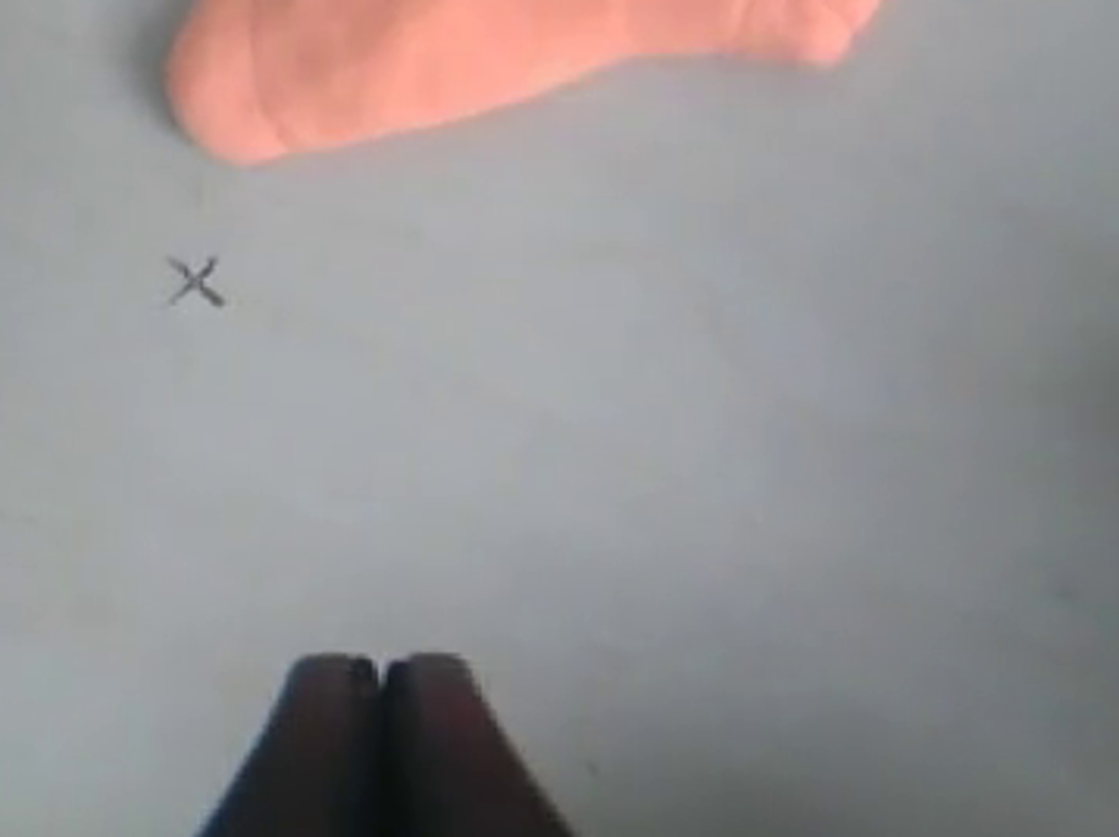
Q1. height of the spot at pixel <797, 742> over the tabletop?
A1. 0.000 m

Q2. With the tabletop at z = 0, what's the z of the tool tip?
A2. 0.079 m

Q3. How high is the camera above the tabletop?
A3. 0.192 m

